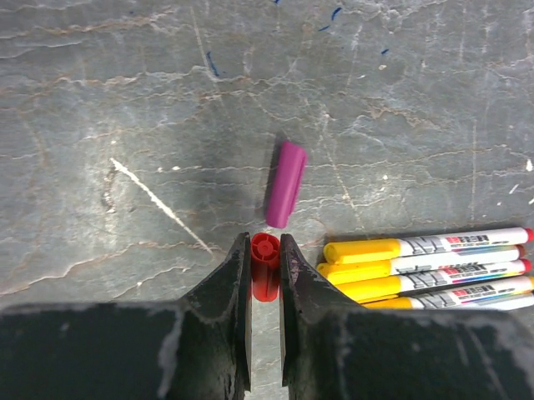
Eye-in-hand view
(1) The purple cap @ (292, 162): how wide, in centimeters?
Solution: 1.2 centimeters.
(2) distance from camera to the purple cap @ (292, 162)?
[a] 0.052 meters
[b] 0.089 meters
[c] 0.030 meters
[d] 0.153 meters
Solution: d
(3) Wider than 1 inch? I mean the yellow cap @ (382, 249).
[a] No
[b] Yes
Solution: a
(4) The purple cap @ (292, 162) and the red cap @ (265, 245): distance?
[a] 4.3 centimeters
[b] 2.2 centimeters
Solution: a
